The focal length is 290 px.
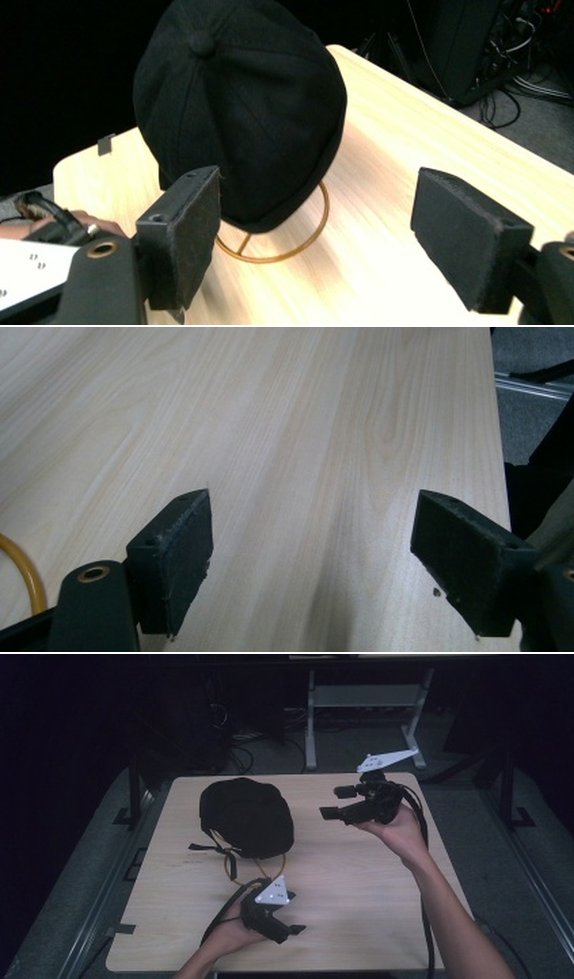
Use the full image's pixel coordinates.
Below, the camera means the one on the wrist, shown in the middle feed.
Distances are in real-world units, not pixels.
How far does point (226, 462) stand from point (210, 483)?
0.053 ft

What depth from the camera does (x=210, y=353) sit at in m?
0.226

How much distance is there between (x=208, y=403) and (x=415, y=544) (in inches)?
6.25

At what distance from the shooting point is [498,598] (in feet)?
0.227

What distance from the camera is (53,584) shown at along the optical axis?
0.458ft

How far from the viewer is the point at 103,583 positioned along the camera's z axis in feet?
0.203

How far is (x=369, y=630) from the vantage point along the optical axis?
0.433 ft

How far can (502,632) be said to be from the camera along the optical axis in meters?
0.072

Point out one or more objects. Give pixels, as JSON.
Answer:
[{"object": "gold ring", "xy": [26, 574]}]

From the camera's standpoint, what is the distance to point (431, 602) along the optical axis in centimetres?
13.8

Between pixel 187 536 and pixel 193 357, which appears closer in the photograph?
pixel 187 536

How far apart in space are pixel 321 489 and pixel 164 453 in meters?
0.097

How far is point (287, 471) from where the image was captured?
0.173 meters

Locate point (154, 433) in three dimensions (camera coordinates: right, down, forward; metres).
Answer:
(-0.084, -0.036, 0.186)

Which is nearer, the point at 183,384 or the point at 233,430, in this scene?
the point at 233,430

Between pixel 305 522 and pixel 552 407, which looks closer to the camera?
pixel 305 522

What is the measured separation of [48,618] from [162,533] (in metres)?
0.027

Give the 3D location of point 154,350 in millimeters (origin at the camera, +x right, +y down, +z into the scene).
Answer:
(-104, -108, 227)
